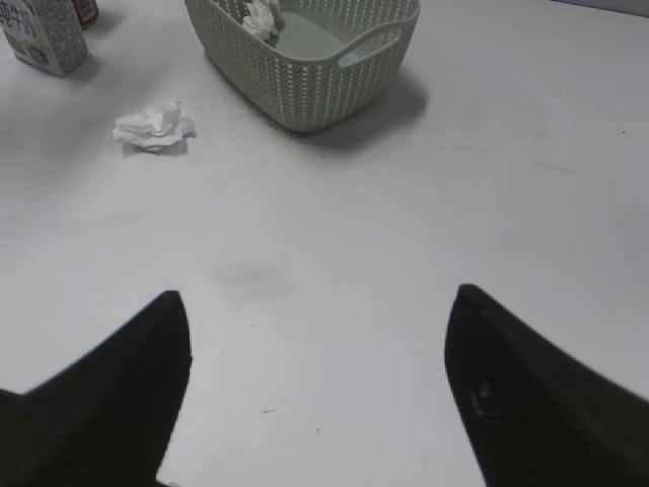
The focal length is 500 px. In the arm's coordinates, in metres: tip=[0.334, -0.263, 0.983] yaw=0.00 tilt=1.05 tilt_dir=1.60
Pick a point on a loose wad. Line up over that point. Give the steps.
Loose wad: at (152, 124)
Where the gripper would land: (335, 477)
Offset right in the picture ~ -0.148 m
Offset up in the picture ~ 0.272 m
Picture right, in the arm's axes = (cos(yaw), sin(yaw)) = (cos(0.00), sin(0.00)) = (1.000, 0.000)
Picture up, in the arm's axes = (-sin(yaw), cos(yaw)) = (0.000, 1.000)
Move = offset right * picture right + offset up * picture up = -0.148 * (1.000, 0.000) + 0.272 * (0.000, 1.000) = (-0.148, 0.272) m
Goal = tip + move = (0.334, -0.263) + (-0.148, 0.272) = (0.186, 0.009) m
Distance to move = sqrt((-0.148)**2 + 0.272**2) = 0.310 m
Lined up before moving (within 0.02 m)? 0.310 >= 0.02, so no
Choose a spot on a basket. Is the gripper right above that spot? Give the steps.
Basket: at (303, 87)
Where the gripper would land: (335, 477)
Offset right in the picture ~ -0.015 m
Offset up in the picture ~ 0.260 m
Picture right, in the arm's axes = (cos(yaw), sin(yaw)) = (cos(0.00), sin(0.00)) = (1.000, 0.000)
Picture up, in the arm's axes = (-sin(yaw), cos(yaw)) = (0.000, 1.000)
Move = offset right * picture right + offset up * picture up = -0.015 * (1.000, 0.000) + 0.260 * (0.000, 1.000) = (-0.015, 0.260) m
Goal = tip + move = (0.334, -0.263) + (-0.015, 0.260) = (0.319, -0.003) m
Distance to move = sqrt((-0.015)**2 + 0.260**2) = 0.260 m
Lined up (within 0.02 m)? 0.260 >= 0.02, so no
